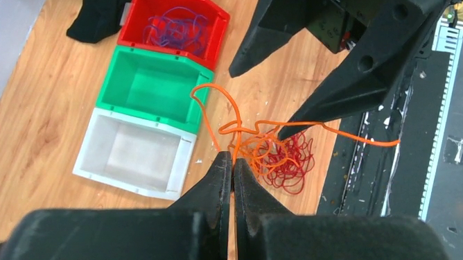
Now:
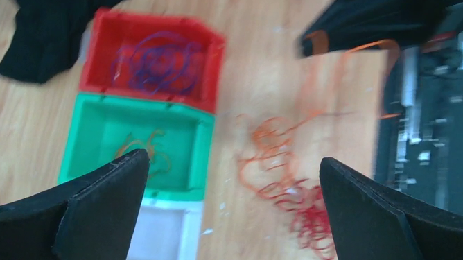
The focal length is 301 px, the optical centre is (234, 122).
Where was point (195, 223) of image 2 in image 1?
[187, 149]
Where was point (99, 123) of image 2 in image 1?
[130, 72]
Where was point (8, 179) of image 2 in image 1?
[65, 108]
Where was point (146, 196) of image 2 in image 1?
[152, 119]
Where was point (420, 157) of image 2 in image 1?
[385, 122]
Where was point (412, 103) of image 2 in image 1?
hidden
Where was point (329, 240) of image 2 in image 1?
[296, 180]
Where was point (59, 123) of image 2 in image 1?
[104, 72]
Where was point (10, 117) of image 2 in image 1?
[72, 65]
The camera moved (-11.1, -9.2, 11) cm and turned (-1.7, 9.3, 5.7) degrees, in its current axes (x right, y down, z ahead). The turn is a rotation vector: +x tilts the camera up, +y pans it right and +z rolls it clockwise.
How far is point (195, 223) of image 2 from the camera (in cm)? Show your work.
Match in image 1: (187, 149)
Lens distortion: small
Corrected for the turn = (187, 149) rotated by (1.7, -9.3, -5.7) degrees = (138, 148)
Disparity in y = 148 - 223 = -75 px
Pixels from centre = 148 - 122 = 26 px
Depth = (focal length × move down - pixels from centre × move ahead) / disparity = (301 × (-9.2) - 26 × 11) / (-75) = (-2769.2 - 286) / (-75) = -3055.2 / (-75) = 40.7 cm
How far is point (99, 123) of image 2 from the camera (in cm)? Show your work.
Match in image 1: (130, 72)
Lens distortion: small
Corrected for the turn = (130, 72) rotated by (1.7, -9.3, -5.7) degrees = (65, 73)
Disparity in y = 73 - 123 = -50 px
Pixels from centre = 73 - 122 = -49 px
Depth = (focal length × move down - pixels from centre × move ahead) / disparity = (301 × (-9.2) - (-49) × 11) / (-50) = (-2769.2 - (-539)) / (-50) = -2230.2 / (-50) = 44.6 cm
